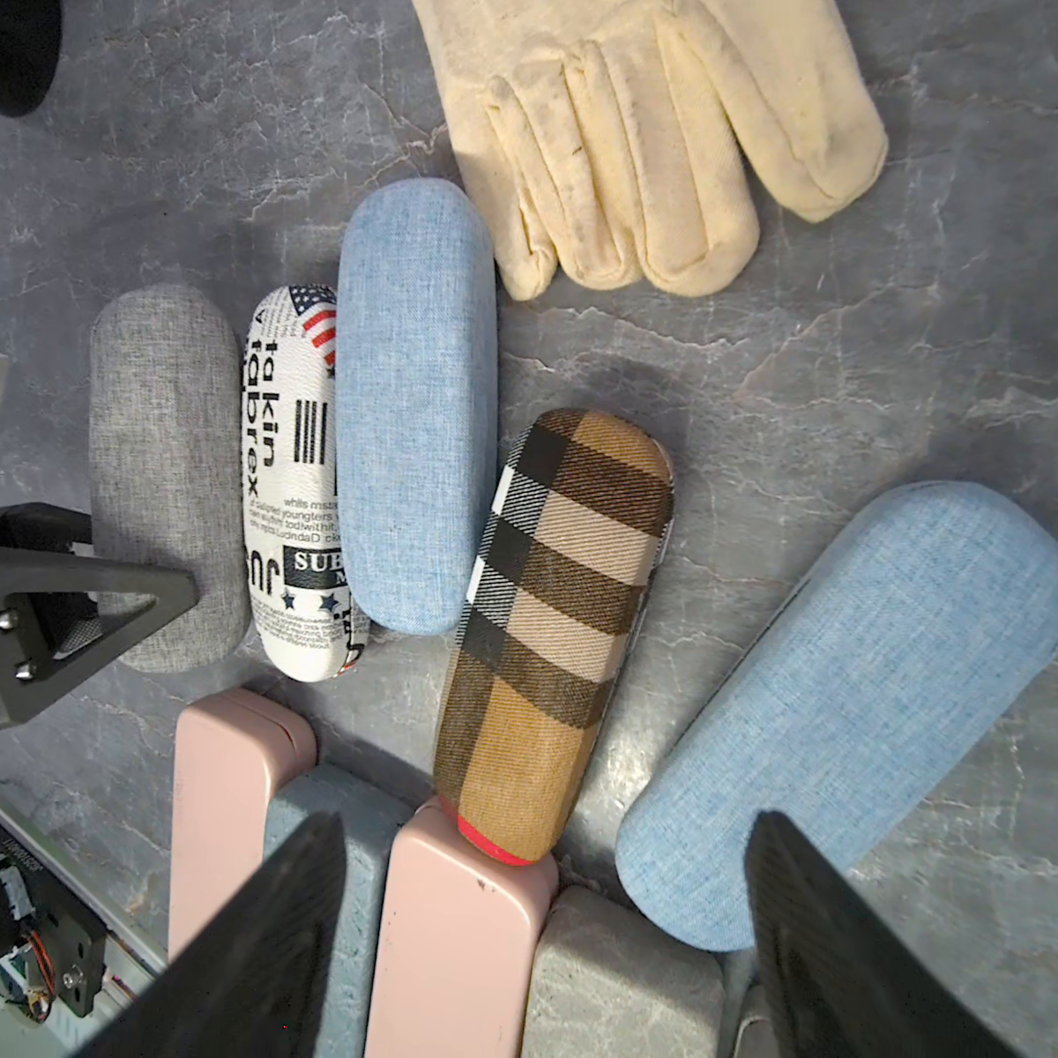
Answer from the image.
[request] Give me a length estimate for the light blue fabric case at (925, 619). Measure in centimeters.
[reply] approx. 15.9 cm
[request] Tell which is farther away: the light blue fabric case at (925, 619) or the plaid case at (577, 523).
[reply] the plaid case
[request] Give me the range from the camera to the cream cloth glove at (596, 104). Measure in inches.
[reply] approx. 7.9 in
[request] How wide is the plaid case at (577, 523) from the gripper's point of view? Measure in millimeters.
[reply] approx. 58 mm
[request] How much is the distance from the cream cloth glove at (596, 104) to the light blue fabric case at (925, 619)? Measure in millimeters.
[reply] approx. 182 mm
